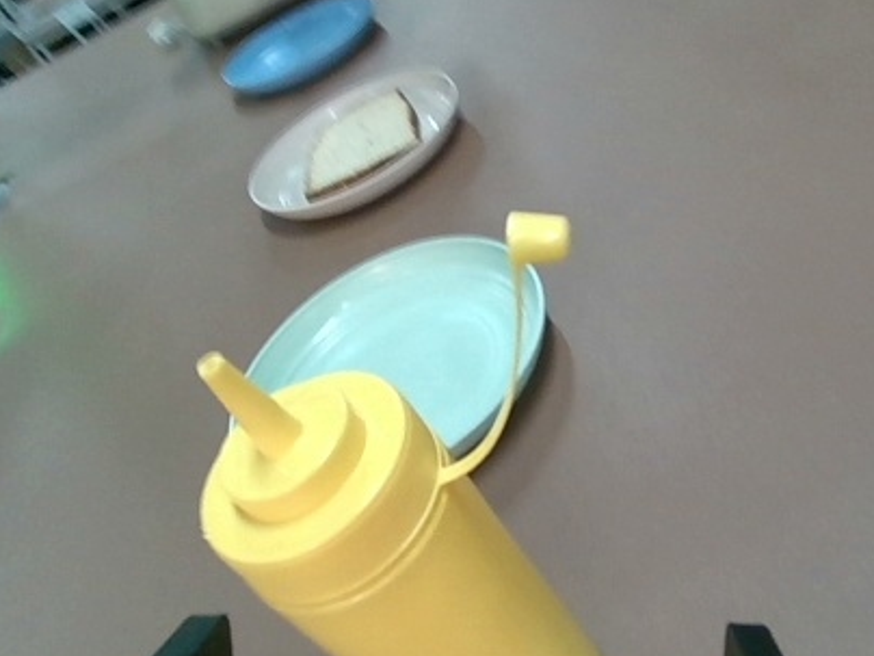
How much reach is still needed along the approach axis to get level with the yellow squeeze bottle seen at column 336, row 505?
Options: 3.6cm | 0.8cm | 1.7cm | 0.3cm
3.6cm
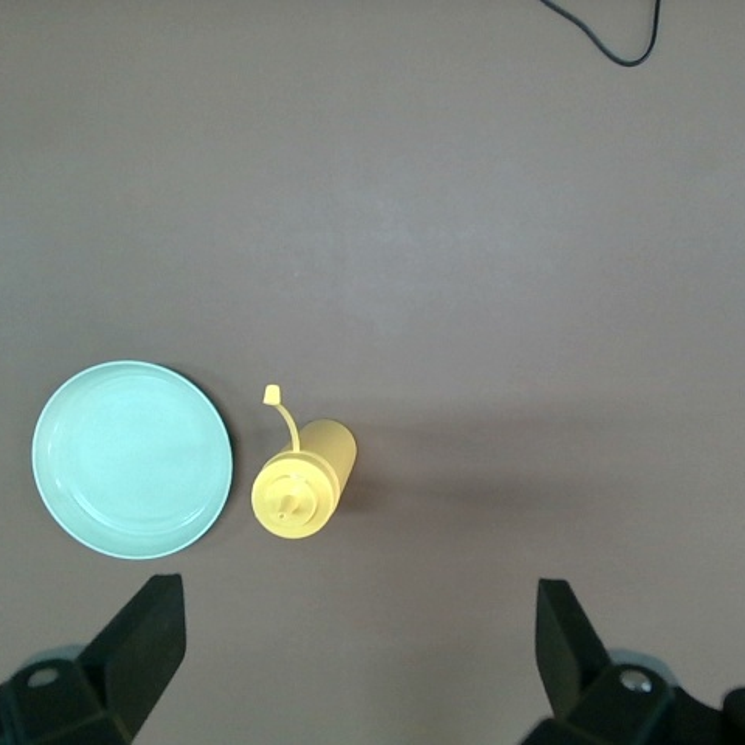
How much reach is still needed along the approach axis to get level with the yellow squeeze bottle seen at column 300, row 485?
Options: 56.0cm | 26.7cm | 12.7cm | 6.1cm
26.7cm
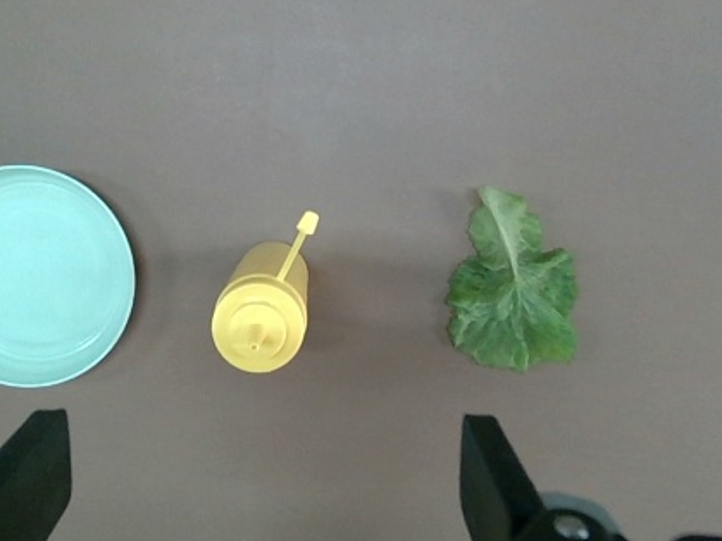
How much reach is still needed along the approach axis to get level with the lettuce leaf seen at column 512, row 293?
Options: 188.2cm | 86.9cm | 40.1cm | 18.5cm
40.1cm
